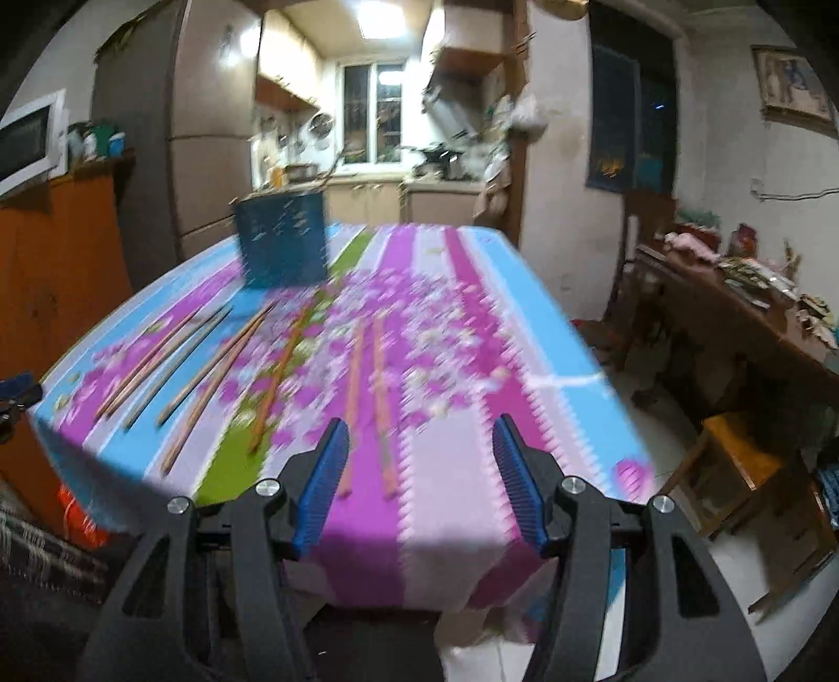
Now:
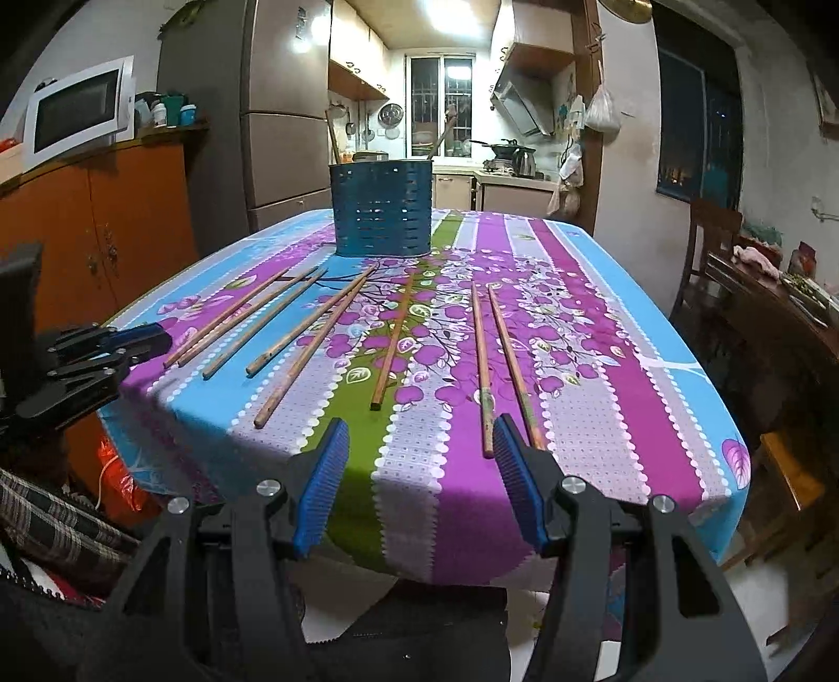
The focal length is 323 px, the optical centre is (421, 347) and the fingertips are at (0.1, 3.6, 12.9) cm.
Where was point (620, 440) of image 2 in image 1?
[482, 475]
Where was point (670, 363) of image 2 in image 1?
[565, 378]
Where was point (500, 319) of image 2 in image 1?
[378, 352]
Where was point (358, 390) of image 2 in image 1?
[241, 437]
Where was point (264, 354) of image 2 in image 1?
[169, 403]
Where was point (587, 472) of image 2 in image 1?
[441, 511]
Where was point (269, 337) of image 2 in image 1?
[176, 385]
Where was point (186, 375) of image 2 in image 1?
[112, 426]
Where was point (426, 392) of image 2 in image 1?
[295, 436]
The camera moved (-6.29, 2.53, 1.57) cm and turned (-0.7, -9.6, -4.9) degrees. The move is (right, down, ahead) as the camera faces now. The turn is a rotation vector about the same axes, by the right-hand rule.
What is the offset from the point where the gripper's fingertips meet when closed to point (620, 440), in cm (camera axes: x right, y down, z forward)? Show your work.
In image 1: (482, 475)
Lens distortion: too large to triangulate
Depth: about 17.2 cm
Right of the camera: about 12.8 cm
Down from the camera: about 6.0 cm
Offset = (right, down, depth) - fingertips = (12.8, 6.0, 17.2) - (0.1, 3.6, 12.9) = (12.7, 2.4, 4.3) cm
Would closing now pinch that exact spot? no
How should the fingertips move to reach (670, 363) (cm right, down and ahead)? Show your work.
In image 1: (565, 378)
Lens distortion: too large to triangulate
Depth: about 23.8 cm
Right of the camera: about 23.7 cm
Down from the camera: about 1.5 cm
Offset = (right, down, depth) - fingertips = (23.7, 1.5, 23.8) - (0.1, 3.6, 12.9) = (23.6, -2.1, 10.9) cm
Would closing now pinch that exact spot? no
